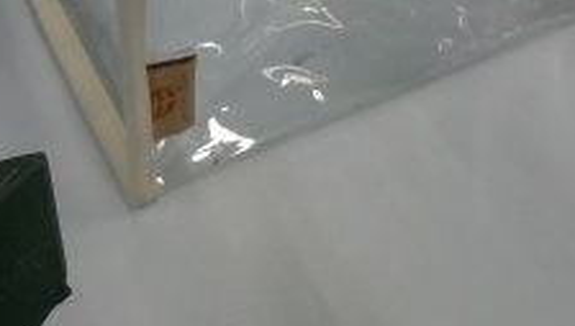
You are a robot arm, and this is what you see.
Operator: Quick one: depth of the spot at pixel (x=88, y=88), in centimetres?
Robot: about 22.5 cm
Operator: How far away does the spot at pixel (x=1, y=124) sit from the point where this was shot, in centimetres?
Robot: about 22.5 cm
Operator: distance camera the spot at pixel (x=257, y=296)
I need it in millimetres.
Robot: about 190 mm
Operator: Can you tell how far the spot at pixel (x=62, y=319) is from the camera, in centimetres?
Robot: about 18.3 cm
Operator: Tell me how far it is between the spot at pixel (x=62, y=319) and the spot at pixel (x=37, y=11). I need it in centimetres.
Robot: about 13.9 cm
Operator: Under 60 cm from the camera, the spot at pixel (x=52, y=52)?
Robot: yes
